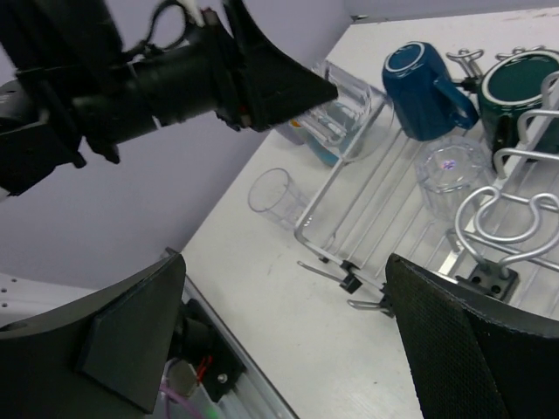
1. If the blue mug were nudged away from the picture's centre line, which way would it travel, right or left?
right
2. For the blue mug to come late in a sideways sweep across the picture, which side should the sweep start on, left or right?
left
